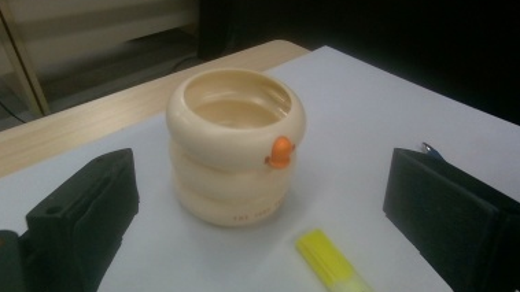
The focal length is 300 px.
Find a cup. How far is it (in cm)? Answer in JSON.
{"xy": [238, 144], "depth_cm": 18.5}
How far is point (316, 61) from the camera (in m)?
0.488
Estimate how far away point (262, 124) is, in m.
0.248
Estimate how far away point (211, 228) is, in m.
0.244
